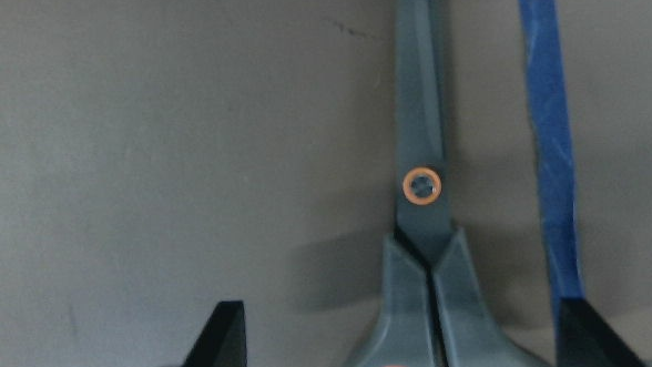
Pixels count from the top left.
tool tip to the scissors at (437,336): 1.4 cm
